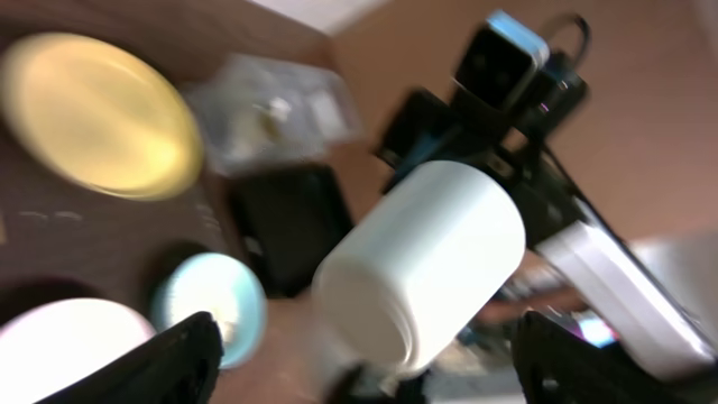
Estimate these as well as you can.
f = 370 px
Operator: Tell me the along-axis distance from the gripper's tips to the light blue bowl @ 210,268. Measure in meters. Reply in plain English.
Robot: For the fingertips to be even with the light blue bowl @ 210,268, the arm must advance 0.282 m.
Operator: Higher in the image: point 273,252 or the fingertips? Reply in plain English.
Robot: In the image, point 273,252 appears higher than the fingertips.
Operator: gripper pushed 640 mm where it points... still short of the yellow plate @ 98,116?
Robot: nope
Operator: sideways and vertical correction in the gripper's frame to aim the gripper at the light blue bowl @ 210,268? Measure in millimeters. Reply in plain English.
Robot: The in-plane displacement from the gripper axis to the light blue bowl @ 210,268 amounts to 180 mm left and 189 mm down.
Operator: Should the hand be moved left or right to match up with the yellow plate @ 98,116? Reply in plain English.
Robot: For alignment with the yellow plate @ 98,116, the direction of travel is left.
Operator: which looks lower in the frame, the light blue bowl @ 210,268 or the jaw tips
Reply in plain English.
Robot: The jaw tips are lower in the frame.
